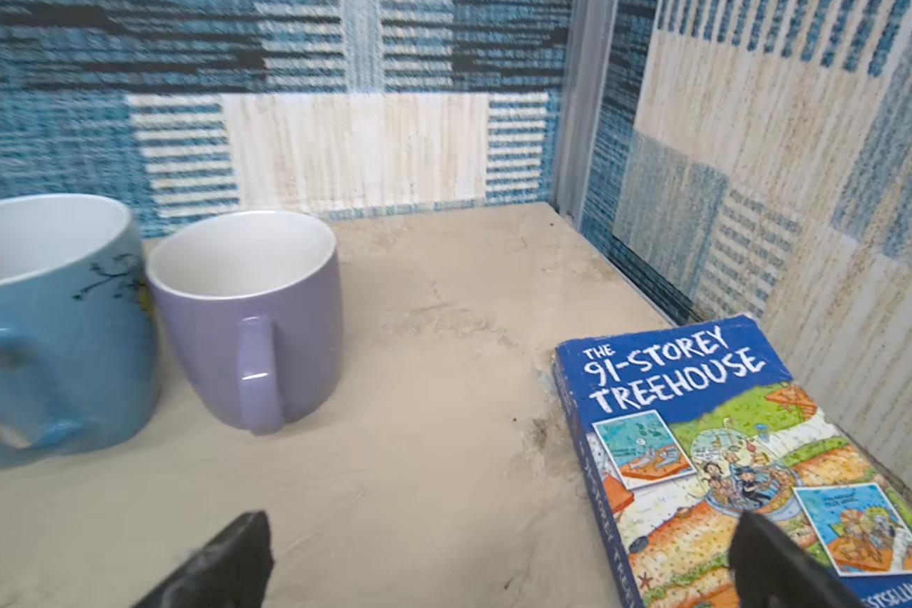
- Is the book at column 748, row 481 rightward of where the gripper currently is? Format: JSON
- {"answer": true}
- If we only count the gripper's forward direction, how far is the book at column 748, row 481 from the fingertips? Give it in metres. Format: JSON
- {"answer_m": 0.09}
